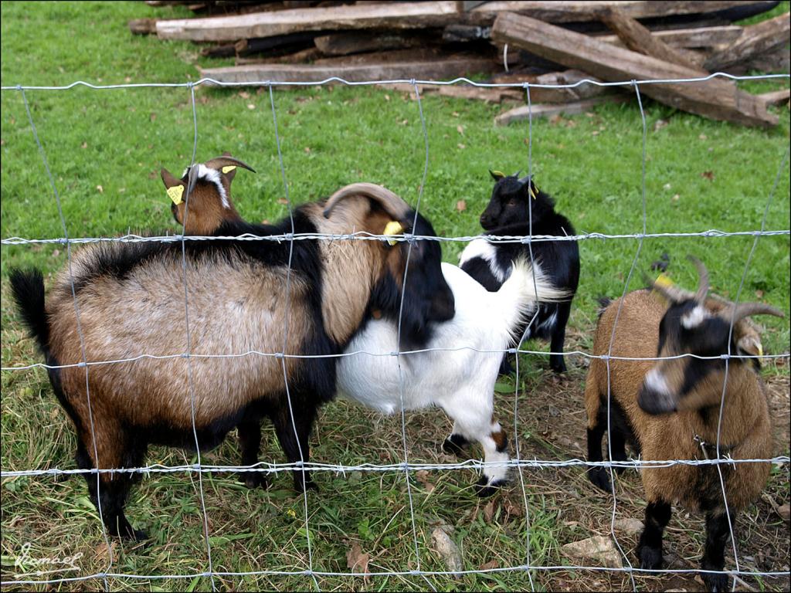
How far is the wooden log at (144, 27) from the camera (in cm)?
1043.8
